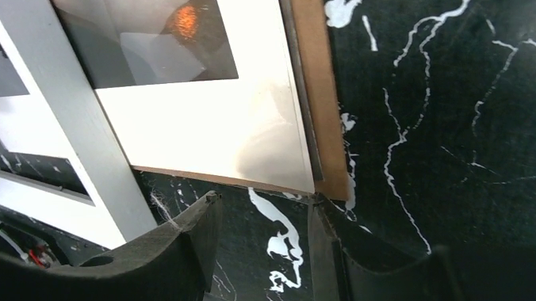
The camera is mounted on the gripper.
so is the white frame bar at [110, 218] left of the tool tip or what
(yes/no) Yes.
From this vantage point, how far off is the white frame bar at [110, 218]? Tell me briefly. About 8.4 inches.
